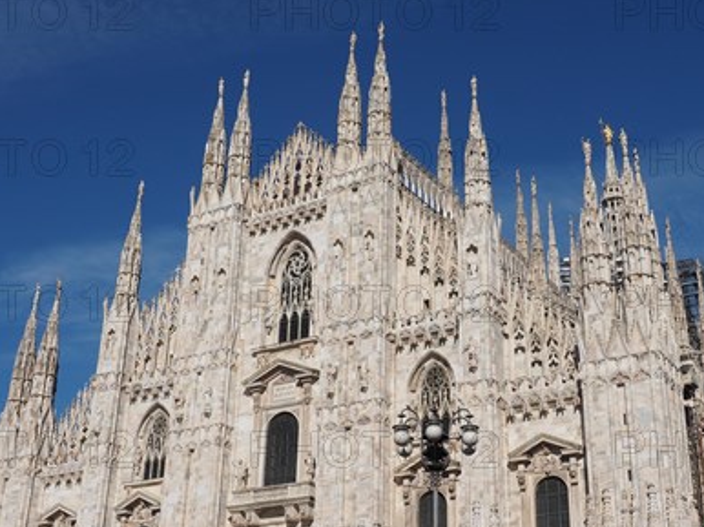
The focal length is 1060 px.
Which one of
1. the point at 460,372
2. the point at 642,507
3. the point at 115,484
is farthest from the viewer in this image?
the point at 115,484

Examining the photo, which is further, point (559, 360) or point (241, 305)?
point (241, 305)

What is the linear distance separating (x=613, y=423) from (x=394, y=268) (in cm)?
1147

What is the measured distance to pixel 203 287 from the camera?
147 feet

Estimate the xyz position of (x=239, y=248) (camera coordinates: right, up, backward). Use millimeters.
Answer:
(-4715, 619, -45082)

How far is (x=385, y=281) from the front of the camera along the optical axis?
39.9 meters

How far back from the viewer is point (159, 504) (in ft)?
139

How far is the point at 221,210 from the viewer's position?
4594cm

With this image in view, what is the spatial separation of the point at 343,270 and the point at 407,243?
2.87 m

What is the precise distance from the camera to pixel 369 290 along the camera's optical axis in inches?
1566

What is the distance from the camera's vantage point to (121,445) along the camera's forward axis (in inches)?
1752

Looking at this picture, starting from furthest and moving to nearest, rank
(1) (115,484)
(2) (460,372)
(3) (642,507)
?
(1) (115,484), (2) (460,372), (3) (642,507)

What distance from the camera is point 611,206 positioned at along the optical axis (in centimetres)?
4134

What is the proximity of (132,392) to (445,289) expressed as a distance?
568 inches

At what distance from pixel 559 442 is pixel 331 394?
908cm

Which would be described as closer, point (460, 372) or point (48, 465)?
point (460, 372)

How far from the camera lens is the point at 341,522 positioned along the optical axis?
119ft

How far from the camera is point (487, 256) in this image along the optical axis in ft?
124

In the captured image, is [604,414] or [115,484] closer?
[604,414]

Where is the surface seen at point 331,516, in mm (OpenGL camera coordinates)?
(-712, -8765, -36765)

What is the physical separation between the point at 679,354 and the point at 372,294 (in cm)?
1135

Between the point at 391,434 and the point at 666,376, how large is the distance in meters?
10.0

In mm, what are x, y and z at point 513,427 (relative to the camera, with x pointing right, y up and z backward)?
(5462, -5560, -35533)
